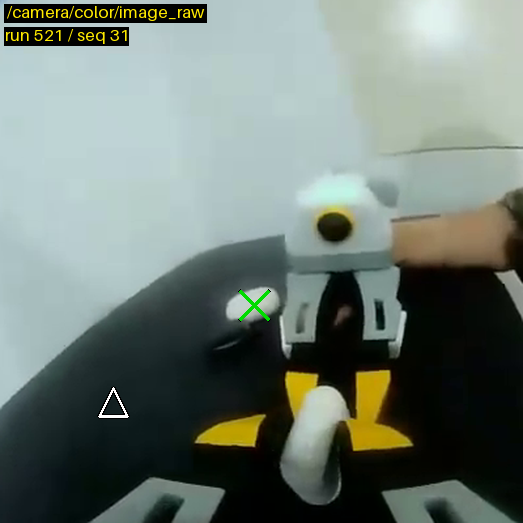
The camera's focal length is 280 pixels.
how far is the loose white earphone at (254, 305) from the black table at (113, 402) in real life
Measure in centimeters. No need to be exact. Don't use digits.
Twenty centimetres
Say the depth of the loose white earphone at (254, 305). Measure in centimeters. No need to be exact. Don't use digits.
Thirty centimetres
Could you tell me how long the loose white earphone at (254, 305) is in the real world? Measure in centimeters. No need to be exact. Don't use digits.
Six centimetres
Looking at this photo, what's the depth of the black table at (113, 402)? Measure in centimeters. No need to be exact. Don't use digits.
Twenty-two centimetres
